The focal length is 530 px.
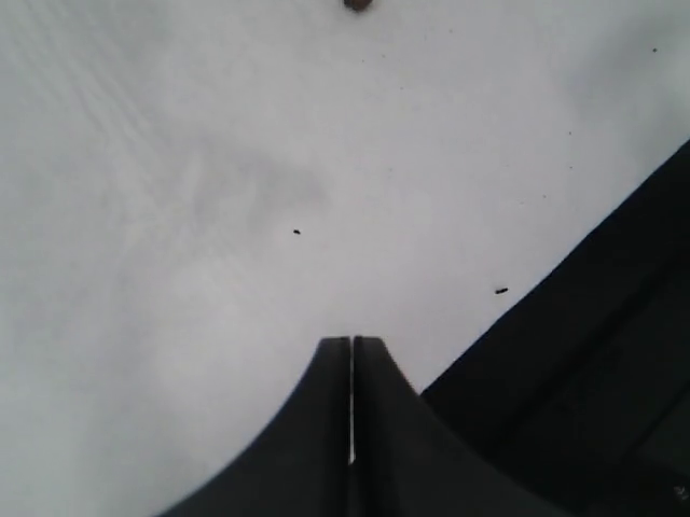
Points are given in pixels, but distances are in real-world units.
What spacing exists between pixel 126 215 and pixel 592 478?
1.027 feet

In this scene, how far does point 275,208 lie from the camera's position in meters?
0.284

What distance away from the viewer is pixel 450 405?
1.015 feet

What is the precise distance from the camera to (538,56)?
1.104ft

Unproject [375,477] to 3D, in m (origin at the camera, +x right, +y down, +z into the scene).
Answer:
(0.004, 0.032, 0.071)

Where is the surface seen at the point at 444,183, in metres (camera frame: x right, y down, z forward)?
(0.058, -0.031, 0.314)

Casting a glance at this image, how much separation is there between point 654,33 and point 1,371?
43.4 centimetres

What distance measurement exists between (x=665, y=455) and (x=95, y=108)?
1.310 ft

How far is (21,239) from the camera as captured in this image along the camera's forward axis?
25.0cm

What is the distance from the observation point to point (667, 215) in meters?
0.363

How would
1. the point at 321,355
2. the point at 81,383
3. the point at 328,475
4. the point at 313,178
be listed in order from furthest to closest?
the point at 313,178, the point at 81,383, the point at 321,355, the point at 328,475

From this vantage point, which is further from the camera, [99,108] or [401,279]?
[401,279]

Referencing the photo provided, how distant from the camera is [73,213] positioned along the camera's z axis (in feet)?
0.842

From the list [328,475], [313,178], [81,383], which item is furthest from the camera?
[313,178]

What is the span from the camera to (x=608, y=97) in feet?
1.154

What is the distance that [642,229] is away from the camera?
356 millimetres

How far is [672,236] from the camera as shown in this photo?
1.192 feet

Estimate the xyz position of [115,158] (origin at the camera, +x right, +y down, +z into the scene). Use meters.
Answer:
(-0.113, -0.037, 0.263)

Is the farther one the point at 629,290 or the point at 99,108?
the point at 629,290

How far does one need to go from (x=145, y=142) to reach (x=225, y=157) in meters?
0.040

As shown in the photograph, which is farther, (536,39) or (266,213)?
(536,39)

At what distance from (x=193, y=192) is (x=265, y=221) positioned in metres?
0.039

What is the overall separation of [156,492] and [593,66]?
35.6cm
